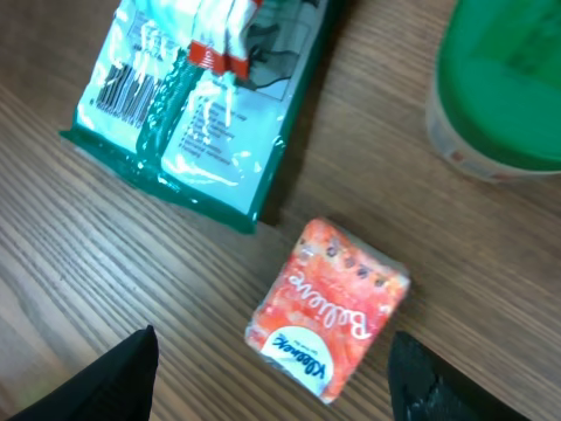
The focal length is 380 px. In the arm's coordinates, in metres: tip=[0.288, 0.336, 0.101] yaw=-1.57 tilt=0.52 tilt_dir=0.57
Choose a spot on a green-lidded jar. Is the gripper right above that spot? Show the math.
Green-lidded jar: at (539, 107)
Going straight down, the gripper lands at: (325, 285)
Error right in the image ≈ 0.065 m
Error up in the image ≈ 0.062 m
Image right, in the arm's axes = (cos(yaw), sin(yaw)) = (cos(-1.57), sin(-1.57)) = (0.001, -1.000)
Image up, in the arm's axes = (-sin(yaw), cos(yaw)) = (1.000, 0.001)
Move = error right · image right + error up · image up = 0.065 · (0.001, -1.000) + 0.062 · (1.000, 0.001) = (0.062, -0.065) m
New position = tip + move = (0.288, 0.336) + (0.062, -0.065) = (0.350, 0.271) m
Length of the move = √(0.062² + (-0.065)²) = 0.090 m
Lined up (within 0.02 m)? 0.090 ≥ 0.02, so no
